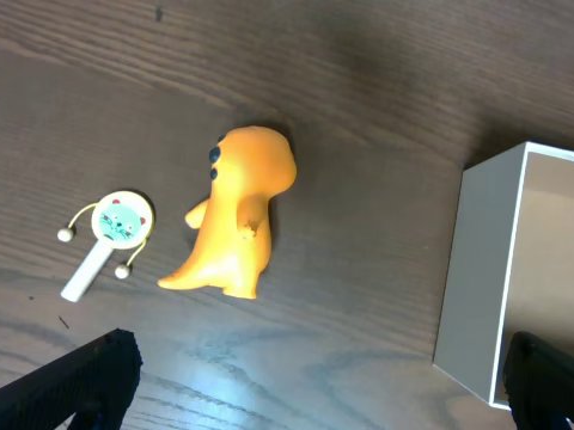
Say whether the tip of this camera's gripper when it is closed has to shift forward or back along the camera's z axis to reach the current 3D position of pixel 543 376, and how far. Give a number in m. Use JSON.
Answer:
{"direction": "back", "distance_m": 0.021}

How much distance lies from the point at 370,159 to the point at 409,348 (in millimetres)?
179

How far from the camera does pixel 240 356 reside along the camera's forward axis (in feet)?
1.13

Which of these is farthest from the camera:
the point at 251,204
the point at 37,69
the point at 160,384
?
the point at 37,69

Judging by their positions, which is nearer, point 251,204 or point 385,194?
point 251,204

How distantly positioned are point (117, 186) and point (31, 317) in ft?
0.43

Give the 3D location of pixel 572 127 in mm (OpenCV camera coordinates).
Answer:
(290, -90, 371)

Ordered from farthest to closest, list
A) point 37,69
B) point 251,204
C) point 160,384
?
point 37,69 → point 160,384 → point 251,204

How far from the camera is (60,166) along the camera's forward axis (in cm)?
35.9

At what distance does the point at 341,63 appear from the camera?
14.72 inches

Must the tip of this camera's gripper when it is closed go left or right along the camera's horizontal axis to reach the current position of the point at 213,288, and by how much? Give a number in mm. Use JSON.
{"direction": "left", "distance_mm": 71}

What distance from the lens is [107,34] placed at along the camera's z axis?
1.225 ft

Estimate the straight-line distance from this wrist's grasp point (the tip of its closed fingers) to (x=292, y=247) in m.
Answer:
0.26

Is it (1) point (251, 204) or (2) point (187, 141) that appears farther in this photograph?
(2) point (187, 141)

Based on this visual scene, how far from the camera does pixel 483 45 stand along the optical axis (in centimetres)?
37.8

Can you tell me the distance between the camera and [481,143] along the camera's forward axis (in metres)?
0.37

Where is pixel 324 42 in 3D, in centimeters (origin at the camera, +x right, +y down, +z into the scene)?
(3.7, -16.8, 37.6)

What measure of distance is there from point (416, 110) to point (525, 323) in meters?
0.23

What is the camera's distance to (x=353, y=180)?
14.24 inches

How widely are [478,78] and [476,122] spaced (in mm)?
47

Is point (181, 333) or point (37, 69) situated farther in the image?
point (37, 69)

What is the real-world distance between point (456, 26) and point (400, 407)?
1.228 feet

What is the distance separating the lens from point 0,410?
63 mm

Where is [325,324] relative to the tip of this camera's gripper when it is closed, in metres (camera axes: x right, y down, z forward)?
(0.029, 0.065, 0.253)

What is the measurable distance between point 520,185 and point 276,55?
24.6cm

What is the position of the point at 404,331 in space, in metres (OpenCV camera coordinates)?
(0.108, 0.107, 0.348)

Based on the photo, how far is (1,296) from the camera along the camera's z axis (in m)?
0.35
